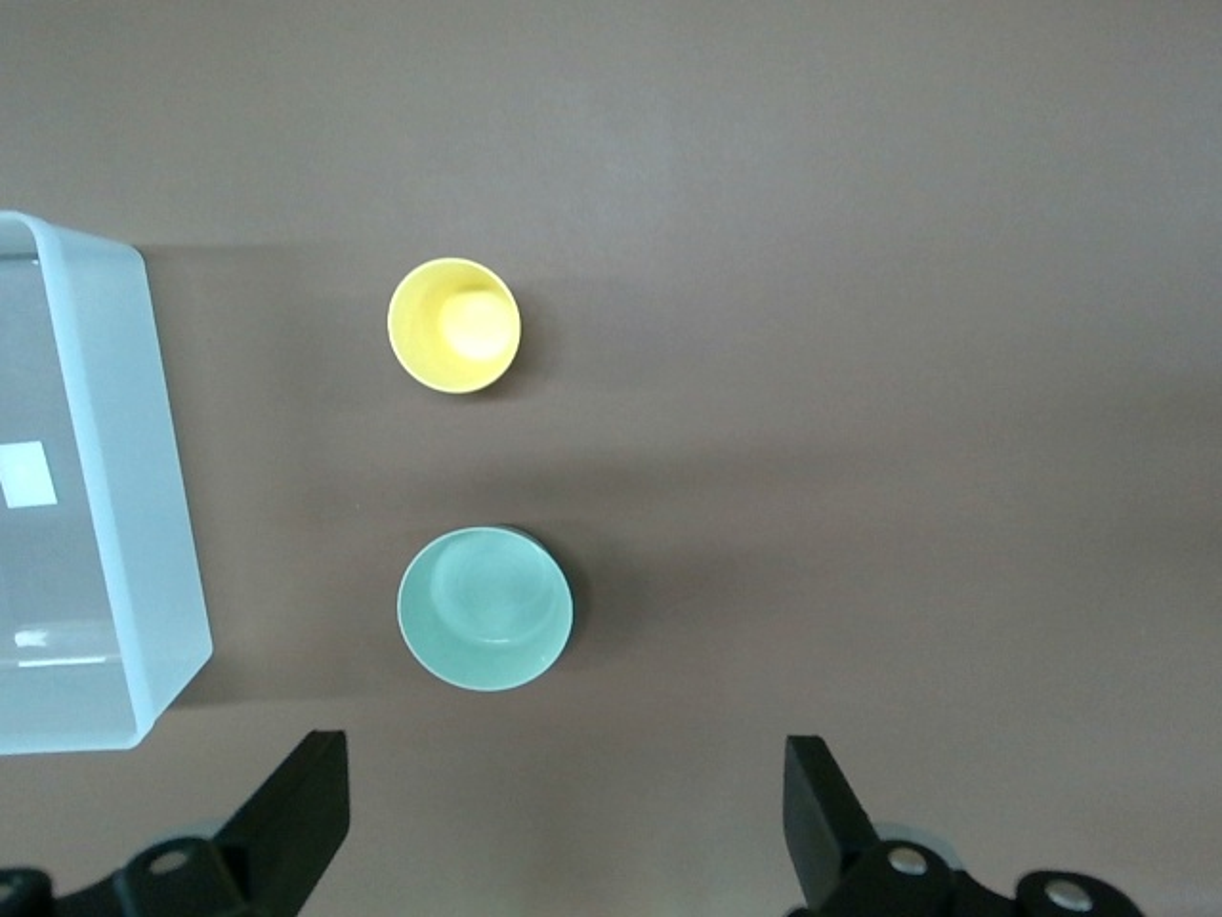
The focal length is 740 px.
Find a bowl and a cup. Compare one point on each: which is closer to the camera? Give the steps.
Bowl: at (485, 608), depth: about 55.4 cm
Cup: at (457, 329), depth: about 49.9 cm
Depths: 49.9 < 55.4
Closer: cup
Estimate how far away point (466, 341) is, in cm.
50.2
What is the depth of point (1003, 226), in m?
0.494
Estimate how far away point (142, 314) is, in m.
0.490
